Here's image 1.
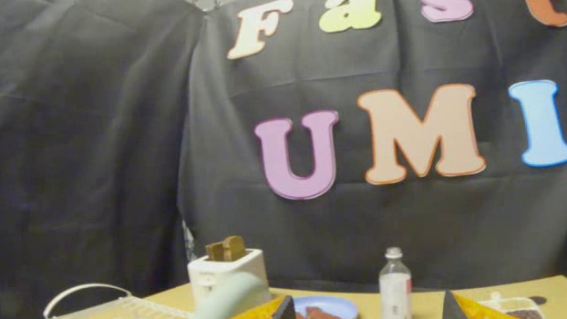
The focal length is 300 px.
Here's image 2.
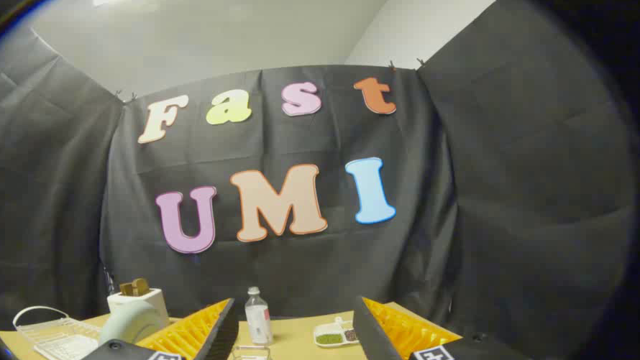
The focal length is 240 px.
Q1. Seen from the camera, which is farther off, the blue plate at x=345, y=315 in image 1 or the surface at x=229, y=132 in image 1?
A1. surface at x=229, y=132 in image 1

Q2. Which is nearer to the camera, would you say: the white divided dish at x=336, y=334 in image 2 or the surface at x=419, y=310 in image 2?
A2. white divided dish at x=336, y=334 in image 2

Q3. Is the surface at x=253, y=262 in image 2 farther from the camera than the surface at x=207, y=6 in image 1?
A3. no

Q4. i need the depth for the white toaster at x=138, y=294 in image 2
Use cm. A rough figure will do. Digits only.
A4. 46

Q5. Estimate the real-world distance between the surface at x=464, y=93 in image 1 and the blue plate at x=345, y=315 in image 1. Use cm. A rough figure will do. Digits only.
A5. 79

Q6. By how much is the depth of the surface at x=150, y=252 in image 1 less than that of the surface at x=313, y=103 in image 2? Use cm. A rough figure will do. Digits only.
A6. 19

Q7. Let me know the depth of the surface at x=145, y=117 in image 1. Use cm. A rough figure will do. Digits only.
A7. 105

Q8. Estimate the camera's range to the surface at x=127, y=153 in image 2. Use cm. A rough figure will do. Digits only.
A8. 96

